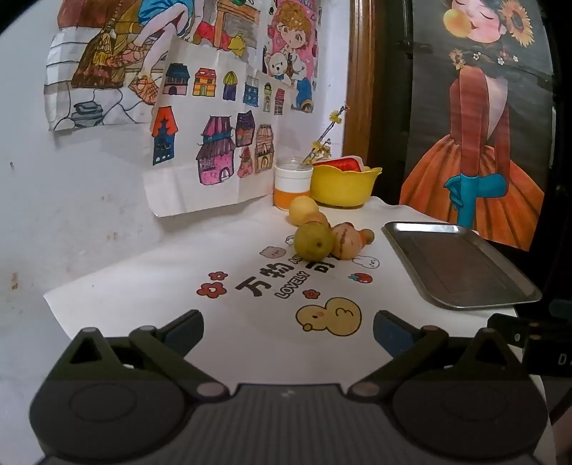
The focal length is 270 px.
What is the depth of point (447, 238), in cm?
46.3
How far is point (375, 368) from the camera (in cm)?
18.3
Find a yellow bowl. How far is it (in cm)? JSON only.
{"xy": [332, 186], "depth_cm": 57.5}
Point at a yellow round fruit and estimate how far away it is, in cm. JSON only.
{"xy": [302, 205], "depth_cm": 45.7}
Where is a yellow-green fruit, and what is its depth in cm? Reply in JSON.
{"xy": [312, 238], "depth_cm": 32.3}
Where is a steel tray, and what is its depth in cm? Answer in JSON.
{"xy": [453, 264], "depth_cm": 36.9}
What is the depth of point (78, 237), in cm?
23.4
